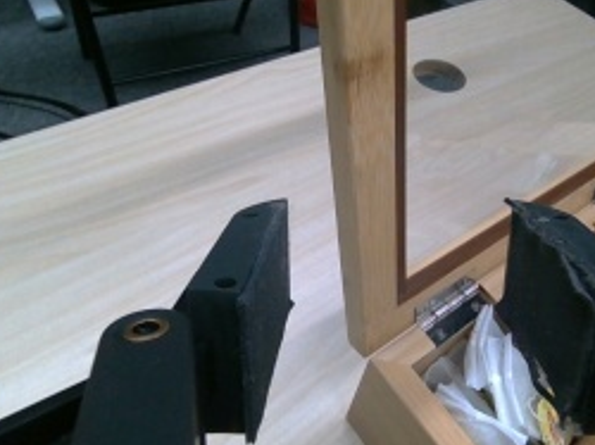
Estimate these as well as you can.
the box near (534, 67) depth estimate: 0.213 meters
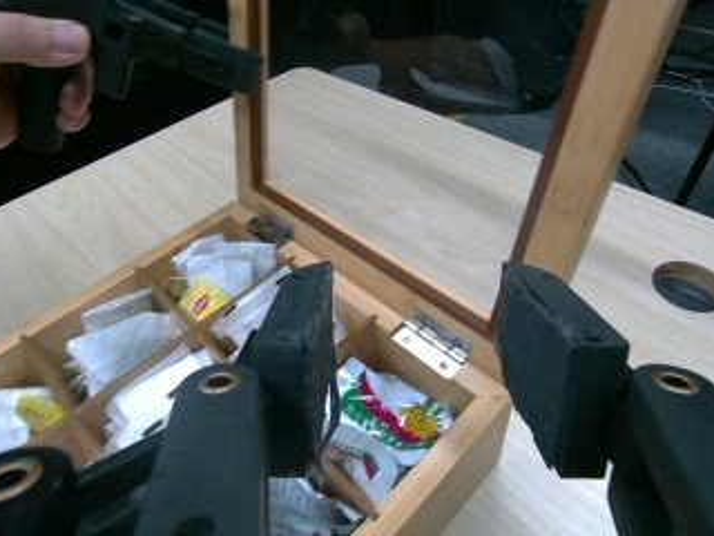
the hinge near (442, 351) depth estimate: 0.240 meters
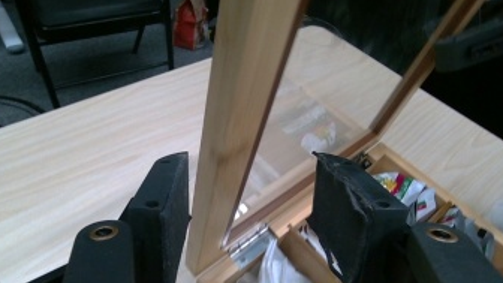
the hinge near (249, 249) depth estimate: 0.230 meters
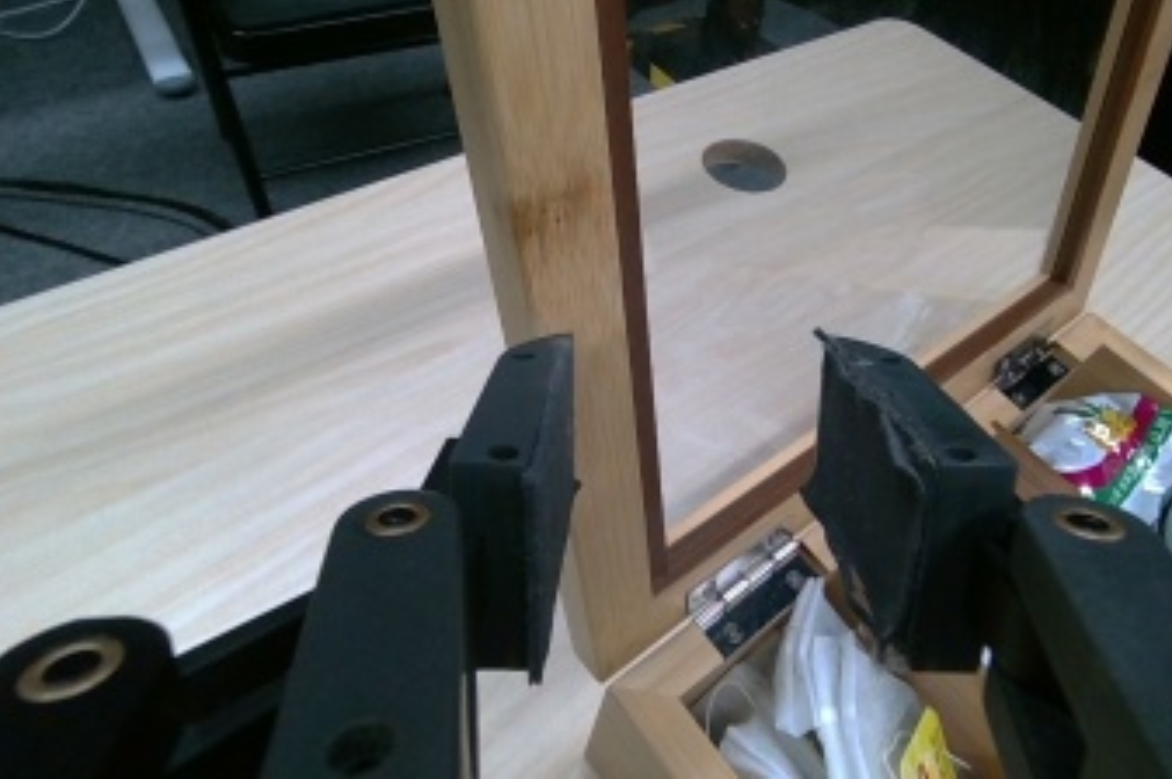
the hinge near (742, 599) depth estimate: 0.196 meters
